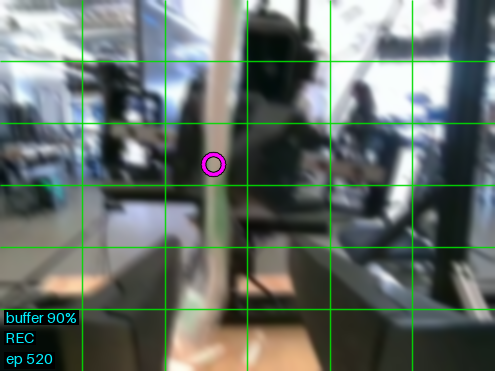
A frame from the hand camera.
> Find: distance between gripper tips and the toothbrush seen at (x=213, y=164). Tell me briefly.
The Euclidean distance from the gripper fingertips to the toothbrush seen at (x=213, y=164) is 3.3 cm.
